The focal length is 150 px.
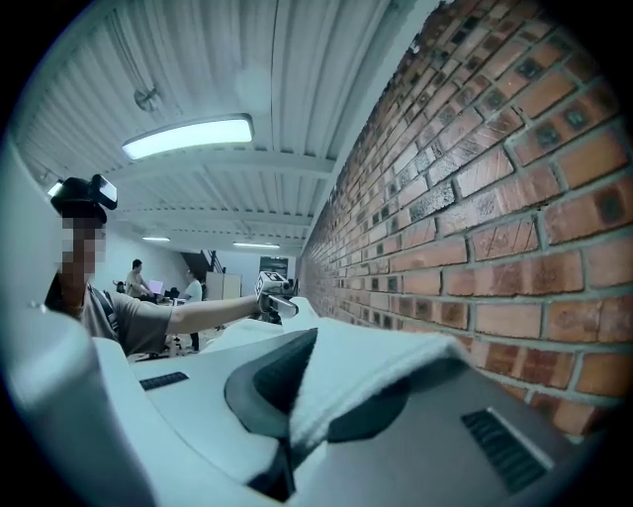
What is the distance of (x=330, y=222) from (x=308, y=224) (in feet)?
5.67

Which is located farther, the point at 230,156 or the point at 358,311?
the point at 230,156

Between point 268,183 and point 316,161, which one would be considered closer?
point 316,161

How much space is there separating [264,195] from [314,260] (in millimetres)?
1286

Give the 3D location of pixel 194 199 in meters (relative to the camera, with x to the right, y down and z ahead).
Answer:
(-2.238, -1.001, 2.091)

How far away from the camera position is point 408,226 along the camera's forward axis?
0.37 meters

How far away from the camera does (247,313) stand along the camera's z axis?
418mm

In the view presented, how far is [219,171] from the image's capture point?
1533mm

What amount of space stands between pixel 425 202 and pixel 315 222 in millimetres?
1883

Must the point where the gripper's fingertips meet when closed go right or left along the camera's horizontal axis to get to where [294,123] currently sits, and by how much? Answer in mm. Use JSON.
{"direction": "left", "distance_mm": 220}

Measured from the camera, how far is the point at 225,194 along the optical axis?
205.2 centimetres

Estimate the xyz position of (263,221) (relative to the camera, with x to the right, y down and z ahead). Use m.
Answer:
(-1.103, -0.669, 2.733)

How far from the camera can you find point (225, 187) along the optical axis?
1.88 m

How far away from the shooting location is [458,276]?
0.22 m

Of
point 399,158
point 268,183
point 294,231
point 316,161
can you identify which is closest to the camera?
point 399,158

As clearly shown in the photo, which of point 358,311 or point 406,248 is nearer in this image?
point 406,248

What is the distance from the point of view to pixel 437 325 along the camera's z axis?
24.8 cm

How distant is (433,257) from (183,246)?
17.780ft

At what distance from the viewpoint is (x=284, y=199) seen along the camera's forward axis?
226.5cm

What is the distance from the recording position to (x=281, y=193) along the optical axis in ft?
6.88

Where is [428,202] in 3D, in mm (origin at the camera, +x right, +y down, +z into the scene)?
(252, -126, 297)

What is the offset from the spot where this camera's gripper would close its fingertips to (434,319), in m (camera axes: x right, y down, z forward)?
(0.247, 0.081, 0.152)

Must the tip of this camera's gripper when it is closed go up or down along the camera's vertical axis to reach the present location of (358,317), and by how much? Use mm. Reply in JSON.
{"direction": "down", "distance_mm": 210}

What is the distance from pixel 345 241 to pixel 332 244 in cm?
27.7

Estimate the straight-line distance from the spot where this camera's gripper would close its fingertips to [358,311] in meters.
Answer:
0.57

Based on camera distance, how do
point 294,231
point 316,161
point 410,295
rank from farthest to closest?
point 294,231 > point 316,161 > point 410,295

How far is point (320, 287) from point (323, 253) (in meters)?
0.33
